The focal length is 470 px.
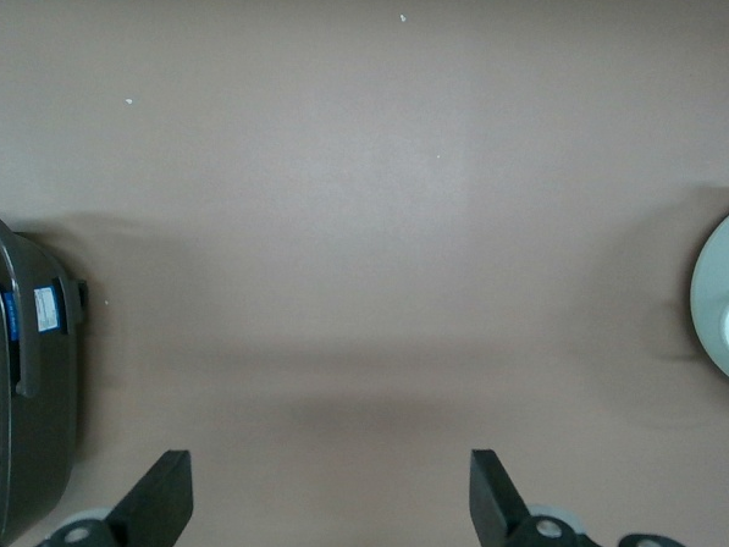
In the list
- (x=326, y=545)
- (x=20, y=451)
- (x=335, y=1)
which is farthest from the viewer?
(x=326, y=545)

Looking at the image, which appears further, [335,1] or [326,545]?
[326,545]

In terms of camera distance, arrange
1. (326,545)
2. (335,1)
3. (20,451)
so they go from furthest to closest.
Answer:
(326,545) → (335,1) → (20,451)

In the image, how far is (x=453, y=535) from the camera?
58.3cm

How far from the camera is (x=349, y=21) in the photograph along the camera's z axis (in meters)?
0.55

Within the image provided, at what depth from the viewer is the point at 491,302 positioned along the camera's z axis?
567mm

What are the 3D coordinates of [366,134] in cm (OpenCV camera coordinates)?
(0.3, -16.3, 56.0)

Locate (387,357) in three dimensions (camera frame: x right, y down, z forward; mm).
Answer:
(28, 102, 574)

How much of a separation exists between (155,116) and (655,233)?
0.61 metres

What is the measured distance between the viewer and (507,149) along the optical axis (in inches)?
21.94

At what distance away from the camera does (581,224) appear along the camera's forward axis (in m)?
0.56

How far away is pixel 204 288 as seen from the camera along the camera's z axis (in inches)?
22.61

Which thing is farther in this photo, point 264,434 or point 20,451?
point 264,434

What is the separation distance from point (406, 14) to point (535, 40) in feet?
0.50

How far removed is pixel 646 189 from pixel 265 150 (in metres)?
0.45

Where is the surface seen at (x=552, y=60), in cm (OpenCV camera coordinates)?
(21.8, -24.7, 55.1)

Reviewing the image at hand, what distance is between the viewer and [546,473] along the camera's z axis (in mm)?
577

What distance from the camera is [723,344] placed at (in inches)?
17.91

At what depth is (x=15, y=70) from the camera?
56.5 cm

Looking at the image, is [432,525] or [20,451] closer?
[20,451]

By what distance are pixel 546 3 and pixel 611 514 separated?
619 millimetres

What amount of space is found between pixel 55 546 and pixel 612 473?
631 mm

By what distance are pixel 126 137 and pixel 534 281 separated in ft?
1.70
